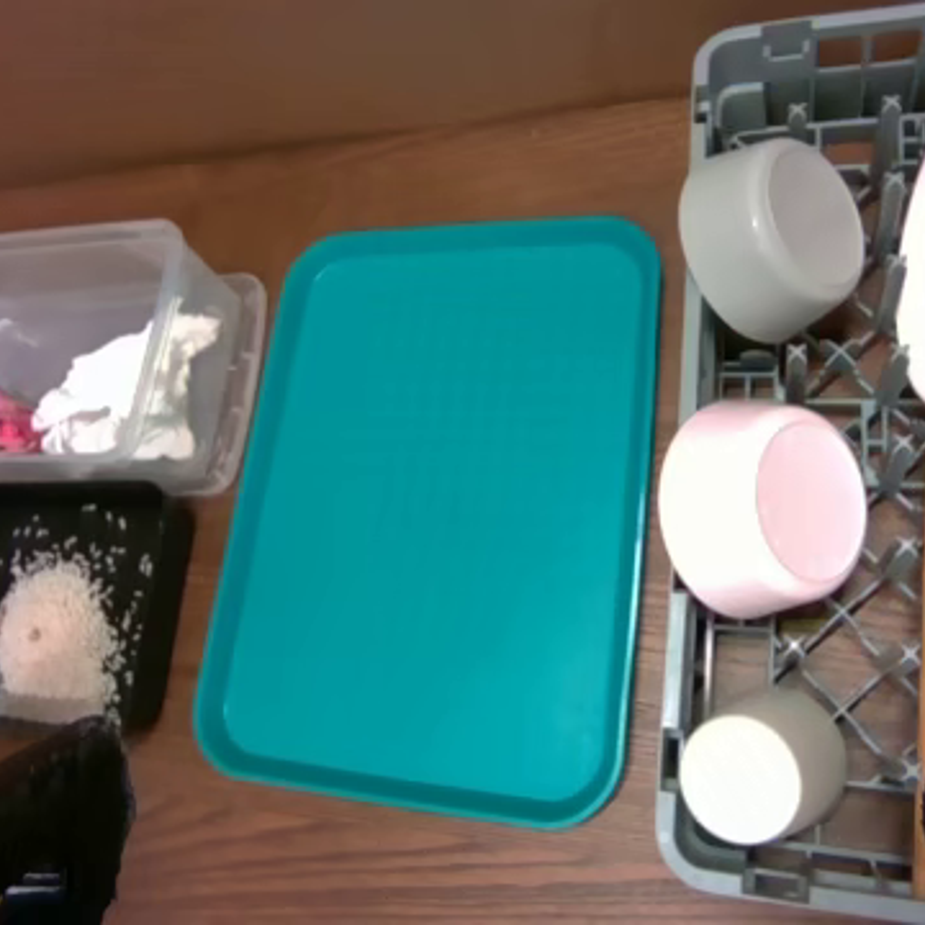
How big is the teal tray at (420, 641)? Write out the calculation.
True span: about 41.3 cm
Opposite edges: (404, 804), (455, 228)
Span in the image = sqrt((455 - 404)^2 + (804 - 228)^2) = 578 px
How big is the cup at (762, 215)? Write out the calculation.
True span: about 10.3 cm
Opposite edges: (730, 152), (814, 319)
Span in the image = sqrt((814 - 730)^2 + (319 - 152)^2) = 187 px
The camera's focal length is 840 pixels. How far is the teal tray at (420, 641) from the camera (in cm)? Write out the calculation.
Distance from the camera = focal length * true span / span in the image = 840 * 41.3 / 578 = 60.0 cm
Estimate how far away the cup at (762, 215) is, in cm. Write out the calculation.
Distance from the camera = focal length * true span / span in the image = 840 * 10.3 / 187 = 46.3 cm
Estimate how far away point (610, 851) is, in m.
0.489
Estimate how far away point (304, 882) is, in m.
0.536
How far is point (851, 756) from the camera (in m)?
0.460
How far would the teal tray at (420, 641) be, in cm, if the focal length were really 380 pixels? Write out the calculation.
Distance from the camera = focal length * true span / span in the image = 380 * 41.3 / 578 = 27.2 cm
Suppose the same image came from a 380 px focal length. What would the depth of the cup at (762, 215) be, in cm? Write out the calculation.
Distance from the camera = focal length * true span / span in the image = 380 * 10.3 / 187 = 20.9 cm
